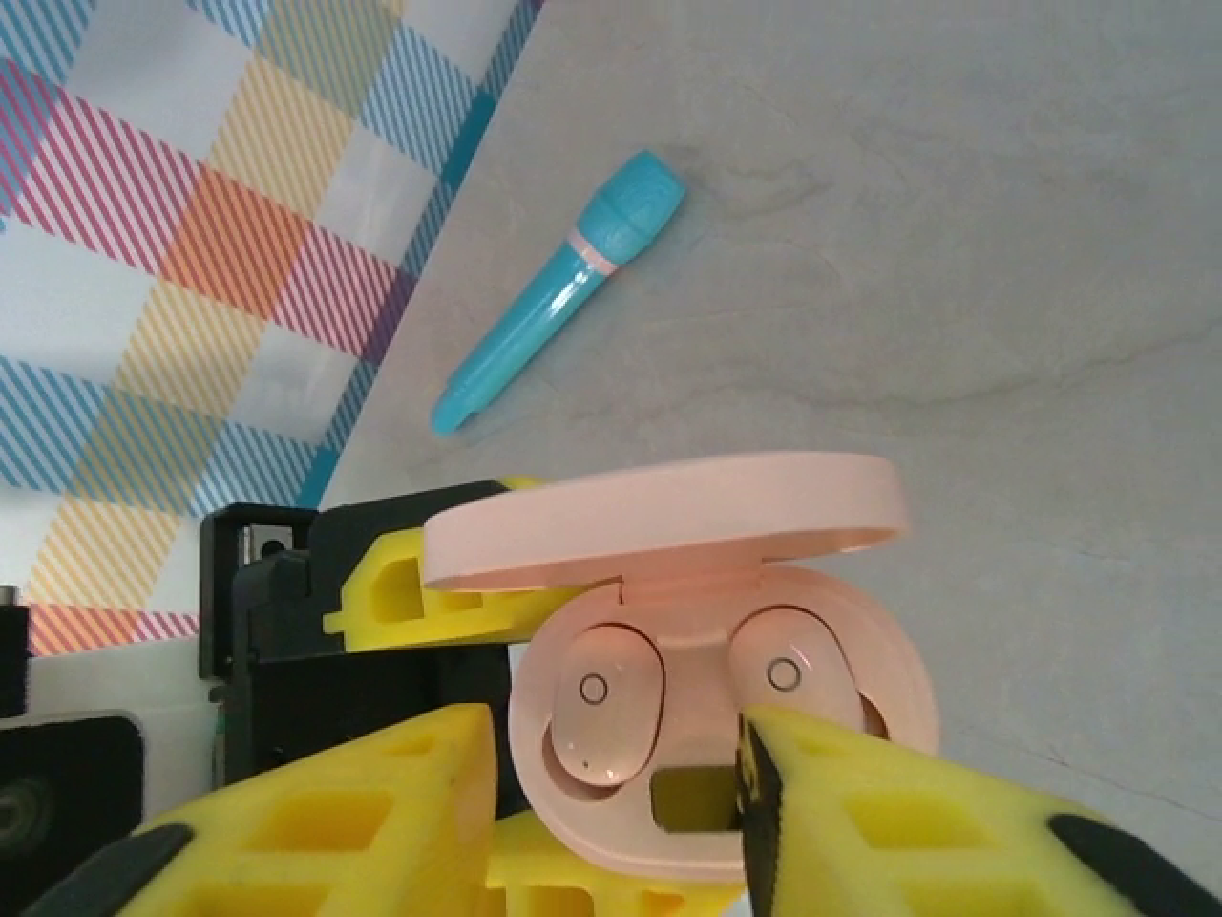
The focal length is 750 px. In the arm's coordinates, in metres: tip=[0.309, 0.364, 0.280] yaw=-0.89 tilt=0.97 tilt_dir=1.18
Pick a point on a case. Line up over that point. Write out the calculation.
Case: pixel (841, 660)
Going straight down, the gripper lands at: (658, 743)
Gap right in the image ≈ 0.025 m
Gap up in the image ≈ 0.010 m
Image right, in the arm's axes = (cos(yaw), sin(yaw)) = (cos(-0.89), sin(-0.89)) = (0.629, -0.777)
Image up, in the arm's axes = (-sin(yaw), cos(yaw)) = (0.777, 0.629)
Move = gap right · image right + gap up · image up = 0.025 · (0.629, -0.777) + 0.010 · (0.777, 0.629) = (0.023, -0.013) m
Target = tip + move = (0.309, 0.364) + (0.023, -0.013) = (0.332, 0.351) m
Distance to move = √(0.023² + (-0.013)²) = 0.026 m
Lined up before the move (within 0.02 m)? 0.026 ≥ 0.02, so no
